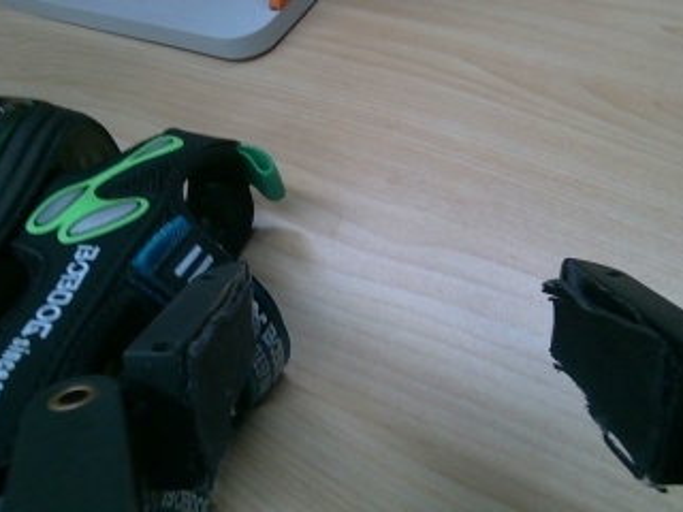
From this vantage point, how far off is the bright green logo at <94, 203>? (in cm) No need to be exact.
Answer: approximately 13 cm
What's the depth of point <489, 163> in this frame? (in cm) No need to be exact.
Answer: approximately 20 cm
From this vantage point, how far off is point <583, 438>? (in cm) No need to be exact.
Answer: approximately 14 cm
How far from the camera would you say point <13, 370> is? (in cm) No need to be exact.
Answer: approximately 9 cm
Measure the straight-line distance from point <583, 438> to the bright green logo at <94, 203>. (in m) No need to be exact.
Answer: approximately 0.16 m
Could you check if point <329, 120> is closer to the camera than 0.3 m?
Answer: yes
